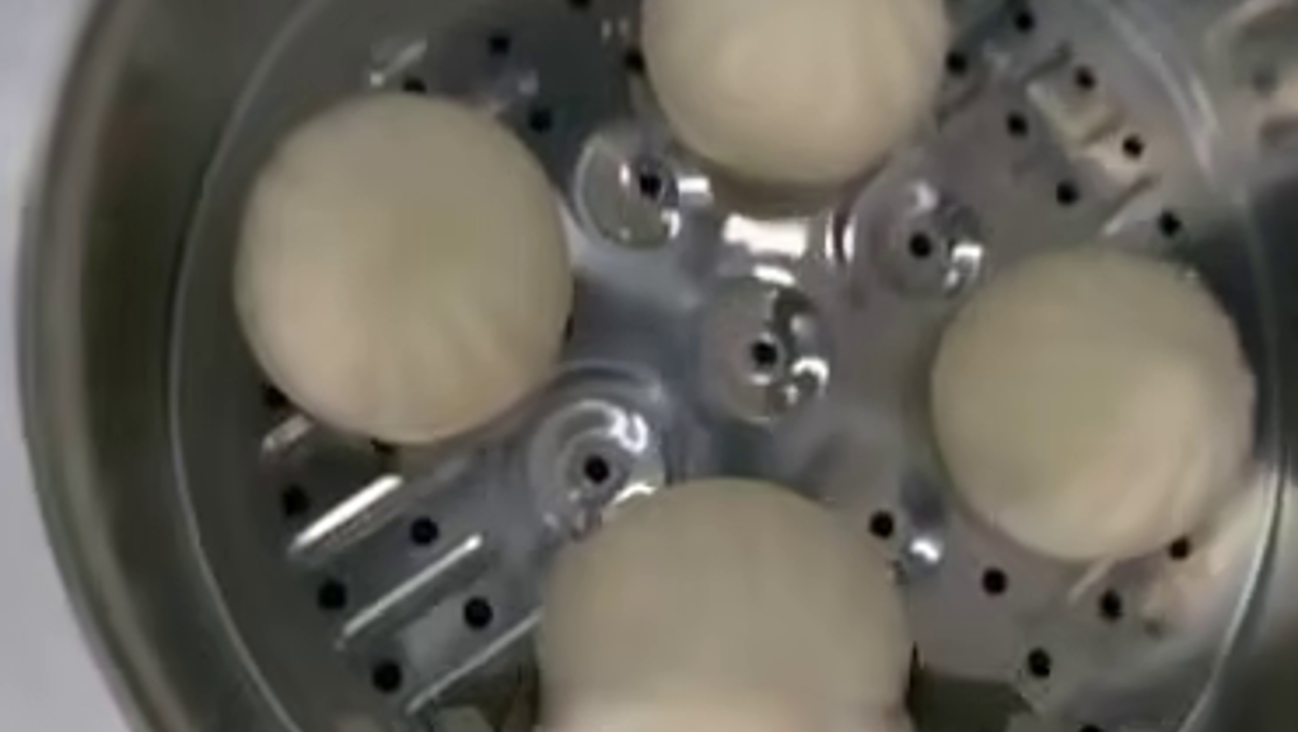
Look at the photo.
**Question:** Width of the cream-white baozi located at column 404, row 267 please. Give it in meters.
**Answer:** 0.068 m.

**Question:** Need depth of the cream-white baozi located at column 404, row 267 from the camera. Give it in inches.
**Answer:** 9.1 in.

